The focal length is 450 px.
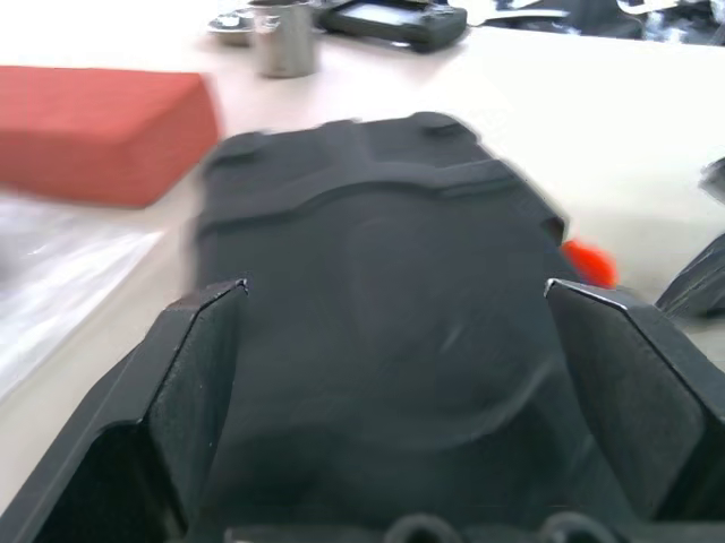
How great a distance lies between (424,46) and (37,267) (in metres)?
0.463

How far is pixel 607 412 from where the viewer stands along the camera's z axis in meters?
0.079

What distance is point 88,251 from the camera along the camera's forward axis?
251 mm

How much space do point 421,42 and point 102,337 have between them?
47.8 cm

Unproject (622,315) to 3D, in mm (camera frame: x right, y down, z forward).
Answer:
(45, 7, 75)

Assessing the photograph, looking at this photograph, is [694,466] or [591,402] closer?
[694,466]

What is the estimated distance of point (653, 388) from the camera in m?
0.068

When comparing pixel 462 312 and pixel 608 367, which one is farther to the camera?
pixel 462 312

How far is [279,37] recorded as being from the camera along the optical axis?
44.8 cm

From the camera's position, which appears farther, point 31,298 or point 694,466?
point 31,298

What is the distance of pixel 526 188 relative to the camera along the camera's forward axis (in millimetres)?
194

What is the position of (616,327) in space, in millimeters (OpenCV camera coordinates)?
(44, 9, 77)

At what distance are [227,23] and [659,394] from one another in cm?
64.9

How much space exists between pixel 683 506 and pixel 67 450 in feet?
0.275

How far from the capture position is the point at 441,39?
537mm

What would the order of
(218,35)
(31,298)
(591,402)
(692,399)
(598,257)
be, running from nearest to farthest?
(692,399)
(591,402)
(598,257)
(31,298)
(218,35)

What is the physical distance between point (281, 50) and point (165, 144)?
217 mm

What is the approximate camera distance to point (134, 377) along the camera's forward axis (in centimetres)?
6.3

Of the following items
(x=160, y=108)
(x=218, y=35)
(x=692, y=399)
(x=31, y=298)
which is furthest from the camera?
(x=218, y=35)

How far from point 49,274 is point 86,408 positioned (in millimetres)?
214

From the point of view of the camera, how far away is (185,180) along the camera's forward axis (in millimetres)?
316

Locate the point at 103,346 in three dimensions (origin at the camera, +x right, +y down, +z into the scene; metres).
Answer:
(-0.114, 0.032, 0.199)

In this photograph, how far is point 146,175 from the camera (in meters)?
0.280
